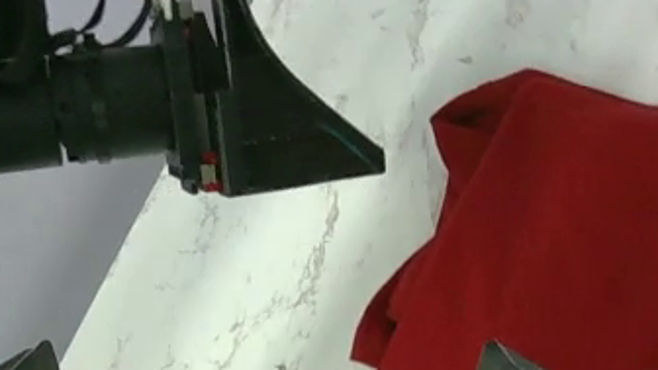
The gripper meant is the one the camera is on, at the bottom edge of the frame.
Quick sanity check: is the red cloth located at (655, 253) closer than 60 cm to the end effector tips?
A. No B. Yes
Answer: B
